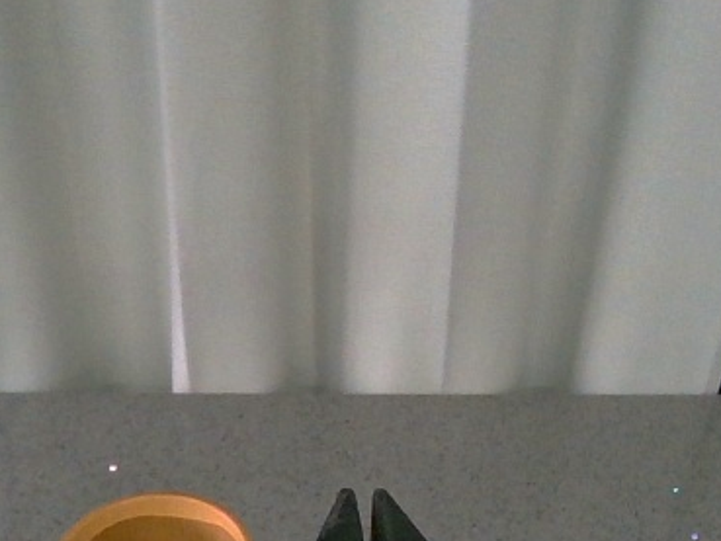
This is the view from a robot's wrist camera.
**Question:** What distance is point [221, 151] from the camera at? Tell me briefly.
**Answer:** 537 mm or so.

**Question:** Range to point [591, 100]? Tell me briefly.
**Answer:** Roughly 562 mm from the viewpoint.

**Question:** Point [651, 45] — depth? Tell me briefly.
**Answer:** It's about 542 mm away.

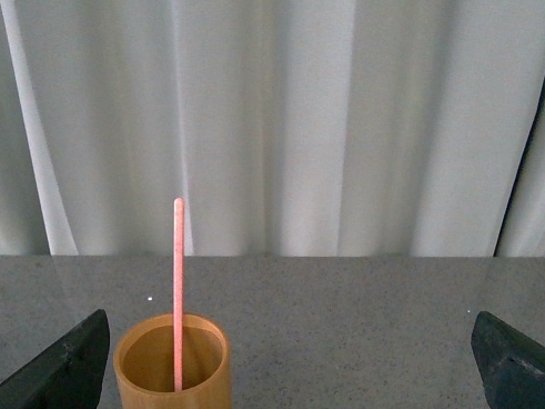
**Question:** What distance is point [354, 130] from the camera at? Tell me briefly.
**Answer:** 550 mm or so.

**Question:** Range to point [184, 143]? Tell me briefly.
**Answer:** Roughly 549 mm from the viewpoint.

**Question:** Point [302, 379] — depth? Tell me briefly.
**Answer:** It's about 439 mm away.

